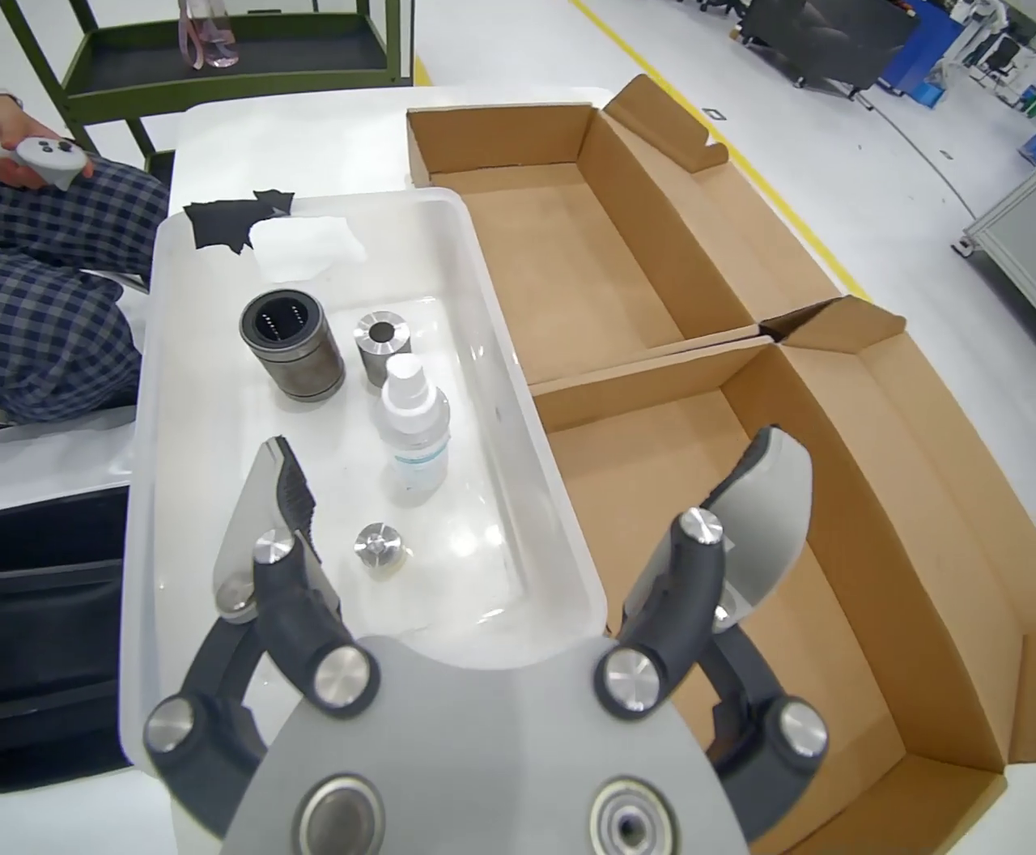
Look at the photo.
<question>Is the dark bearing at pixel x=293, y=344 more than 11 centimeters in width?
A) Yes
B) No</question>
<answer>B)</answer>
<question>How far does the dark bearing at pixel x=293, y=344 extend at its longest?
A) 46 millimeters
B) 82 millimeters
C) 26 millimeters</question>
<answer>B)</answer>
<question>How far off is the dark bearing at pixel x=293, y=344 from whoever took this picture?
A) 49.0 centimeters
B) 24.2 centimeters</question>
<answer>B)</answer>
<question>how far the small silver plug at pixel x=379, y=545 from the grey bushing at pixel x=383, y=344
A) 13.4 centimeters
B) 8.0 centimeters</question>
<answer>A)</answer>
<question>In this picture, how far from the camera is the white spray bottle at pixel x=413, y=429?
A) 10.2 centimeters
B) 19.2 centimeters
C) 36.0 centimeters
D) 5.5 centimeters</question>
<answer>B)</answer>
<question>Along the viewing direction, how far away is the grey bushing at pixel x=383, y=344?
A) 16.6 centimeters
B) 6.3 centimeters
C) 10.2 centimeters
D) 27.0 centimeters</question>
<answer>D)</answer>
